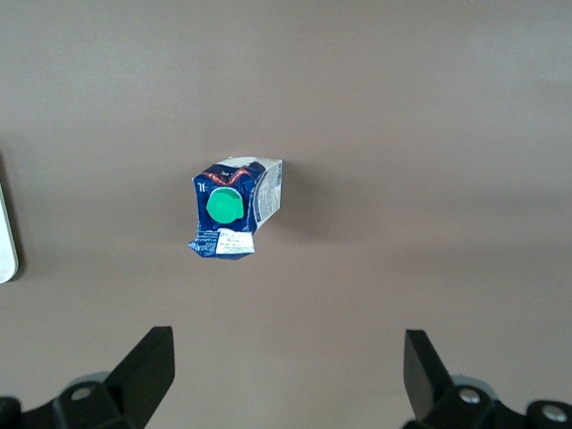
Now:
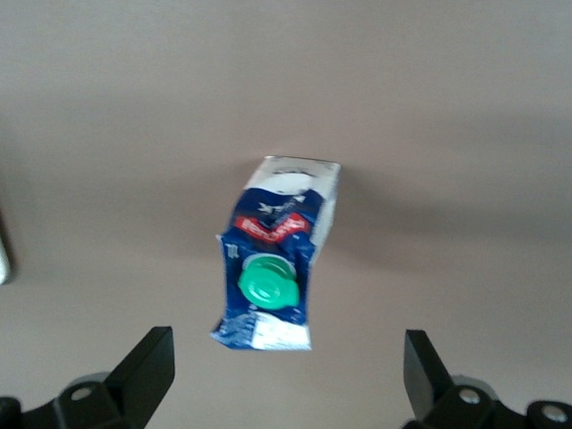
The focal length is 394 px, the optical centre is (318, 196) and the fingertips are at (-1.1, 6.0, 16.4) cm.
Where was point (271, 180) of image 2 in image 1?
[229, 160]
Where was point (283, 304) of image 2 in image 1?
[235, 217]
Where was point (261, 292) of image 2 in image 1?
[220, 210]
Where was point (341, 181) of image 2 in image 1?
[284, 172]
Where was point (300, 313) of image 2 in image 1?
[247, 226]
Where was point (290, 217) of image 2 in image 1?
[240, 171]
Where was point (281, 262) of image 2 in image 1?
[233, 191]
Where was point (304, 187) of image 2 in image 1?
[251, 161]
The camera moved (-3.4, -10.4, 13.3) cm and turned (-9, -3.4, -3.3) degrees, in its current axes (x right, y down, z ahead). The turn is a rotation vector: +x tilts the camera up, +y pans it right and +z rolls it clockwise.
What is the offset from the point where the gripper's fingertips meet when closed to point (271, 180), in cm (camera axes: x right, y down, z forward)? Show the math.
Same point in image 1: (229, 160)
Lens distortion: small
Corrected for the turn = (229, 160) rotated by (9, 3.4, 3.3) degrees = (255, 92)
Parallax in y = 92 - 180 = -88 px
Pixels from centre = 92 - 196 = -104 px
Depth = (focal length * move down - pixels from centre * move ahead) / parallax = (394 * (-10.4) - (-104) * 13.3) / (-88) = (-4097.6 - (-1383.2)) / (-88) = -2714.4 / (-88) = 30.8 cm
Right of the camera = (x - centre x) * depth / focal length = (271 - 318) * 30.8 / 394 = -3.7 cm
Down from the camera = (y - centre y) * depth / focal length = (180 - 196) * 30.8 / 394 = -1.3 cm
Offset = (right, down, depth) - fingertips = (-3.7, -1.3, 30.8) - (-1.1, 6.0, 16.4) = (-2.6, -7.3, 14.4) cm
Would closing now pinch that exact spot? no
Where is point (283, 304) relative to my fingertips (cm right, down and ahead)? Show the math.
Same point in image 1: (235, 217)
Lens distortion: small
Corrected for the turn = (235, 217) rotated by (9, 3.4, 3.3) degrees = (260, 151)
Parallax in y = 151 - 304 = -153 px
Pixels from centre = 151 - 196 = -45 px
Depth = (focal length * move down - pixels from centre * move ahead) / parallax = (394 * (-10.4) - (-45) * 13.3) / (-153) = (-4097.6 - (-598.5)) / (-153) = -3499.1 / (-153) = 22.9 cm
Right of the camera = (x - centre x) * depth / focal length = (283 - 318) * 22.9 / 394 = -2.0 cm
Down from the camera = (y - centre y) * depth / focal length = (304 - 196) * 22.9 / 394 = 6.3 cm
Offset = (right, down, depth) - fingertips = (-2.0, 6.3, 22.9) - (-1.1, 6.0, 16.4) = (-0.9, 0.3, 6.5) cm
Would closing now pinch that exact spot? no
